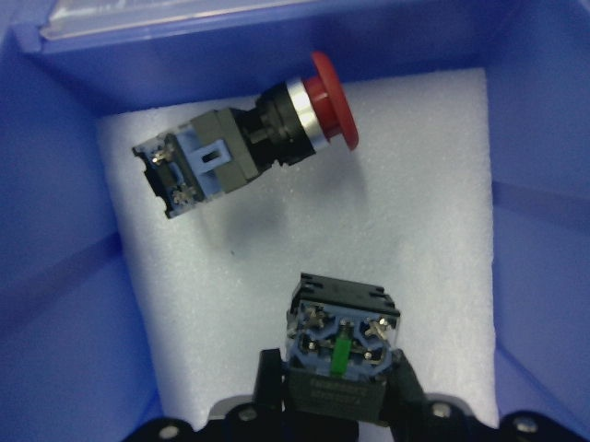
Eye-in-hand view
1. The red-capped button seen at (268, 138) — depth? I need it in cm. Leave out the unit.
15.5
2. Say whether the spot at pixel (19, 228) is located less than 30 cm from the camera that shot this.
yes
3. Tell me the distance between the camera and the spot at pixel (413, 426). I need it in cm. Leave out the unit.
11.4
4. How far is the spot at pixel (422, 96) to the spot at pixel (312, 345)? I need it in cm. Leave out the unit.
11.8
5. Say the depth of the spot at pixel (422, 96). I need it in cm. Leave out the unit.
18.8
